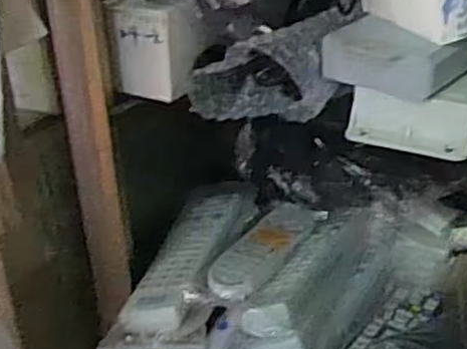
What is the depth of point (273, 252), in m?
0.570
